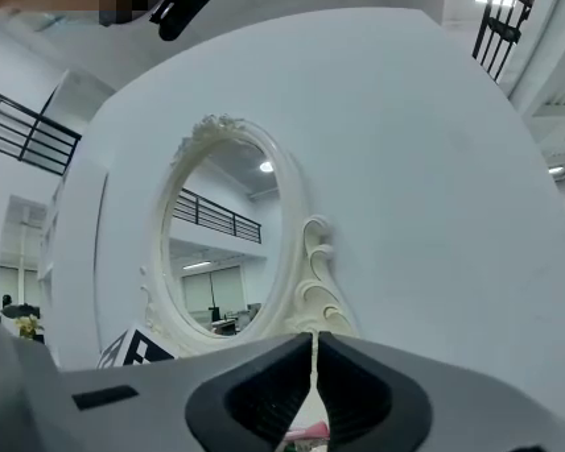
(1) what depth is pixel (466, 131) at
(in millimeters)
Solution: 326 millimeters
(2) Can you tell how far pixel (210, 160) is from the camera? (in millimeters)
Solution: 654 millimeters
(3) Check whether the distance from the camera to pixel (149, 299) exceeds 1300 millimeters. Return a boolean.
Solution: false
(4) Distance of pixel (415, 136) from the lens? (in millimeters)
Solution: 375 millimeters
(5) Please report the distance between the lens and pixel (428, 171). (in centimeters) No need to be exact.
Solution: 35 centimeters
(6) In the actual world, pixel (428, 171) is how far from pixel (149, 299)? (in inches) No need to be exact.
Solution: 33 inches
